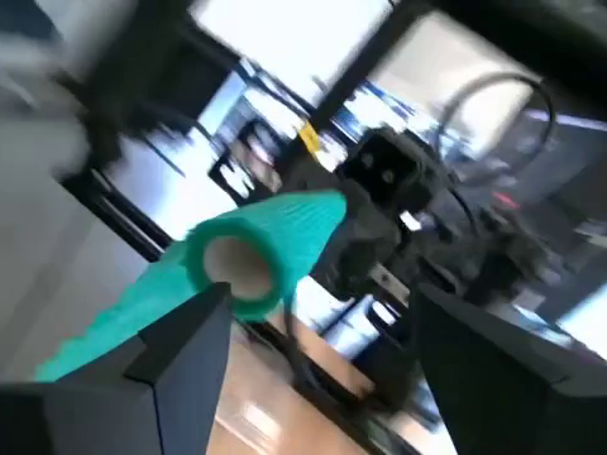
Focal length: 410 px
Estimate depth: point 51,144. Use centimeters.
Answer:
202.6 cm.
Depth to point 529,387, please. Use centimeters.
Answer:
6.3 cm.
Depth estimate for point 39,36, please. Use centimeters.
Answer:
184.8 cm.
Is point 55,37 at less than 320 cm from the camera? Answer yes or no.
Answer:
Yes.
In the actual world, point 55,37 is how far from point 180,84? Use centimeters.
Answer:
82.2 cm.
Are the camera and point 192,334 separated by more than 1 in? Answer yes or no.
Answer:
Yes.
